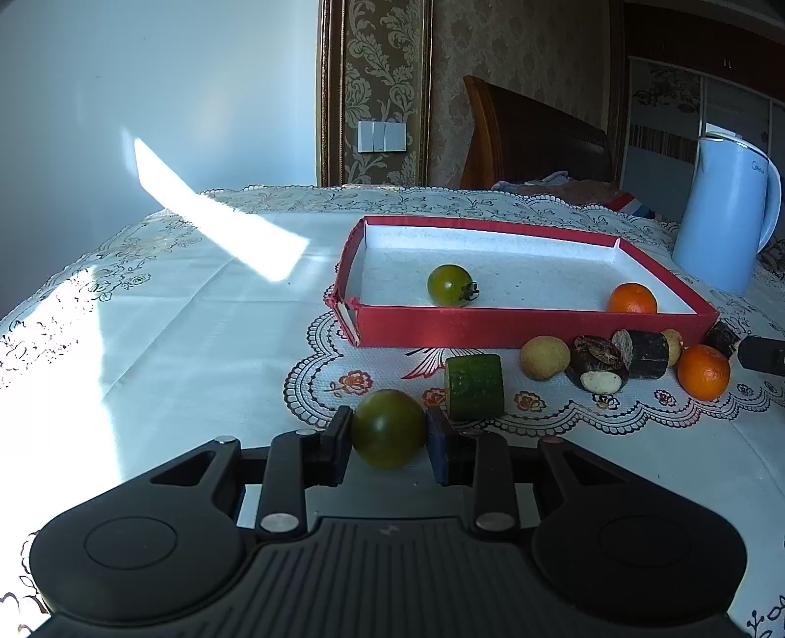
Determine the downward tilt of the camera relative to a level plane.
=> 31°
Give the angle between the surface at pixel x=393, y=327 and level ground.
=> 81°
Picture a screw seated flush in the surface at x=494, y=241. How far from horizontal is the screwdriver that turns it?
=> 15°
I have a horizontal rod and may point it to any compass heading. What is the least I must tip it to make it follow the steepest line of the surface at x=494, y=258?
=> 4°
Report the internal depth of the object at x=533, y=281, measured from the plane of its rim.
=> 31 mm
